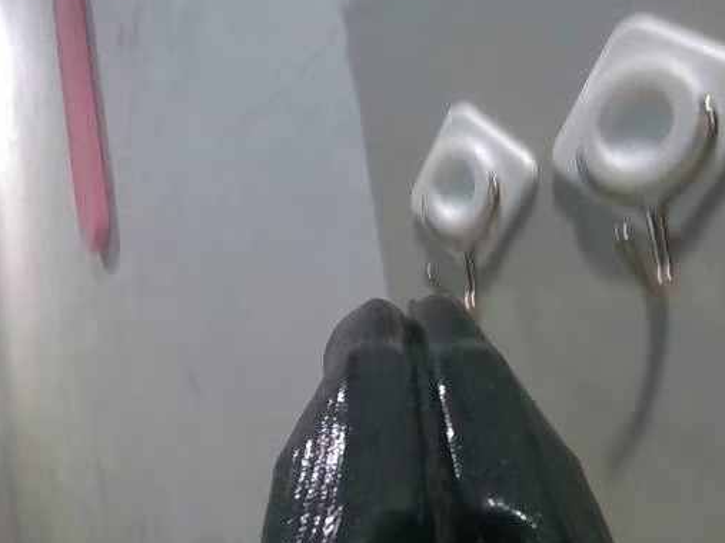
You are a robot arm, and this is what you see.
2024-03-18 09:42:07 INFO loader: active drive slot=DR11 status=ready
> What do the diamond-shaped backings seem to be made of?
They seem to be made of white plastic.
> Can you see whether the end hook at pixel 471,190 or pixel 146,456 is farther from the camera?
pixel 146,456
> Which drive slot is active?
The active drive slot is DR11.
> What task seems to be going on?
The gripper seems to be reaching toward the smaller of two white hooks, perhaps to grasp it or hang something on it.
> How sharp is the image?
Somewhat soft and grainy.
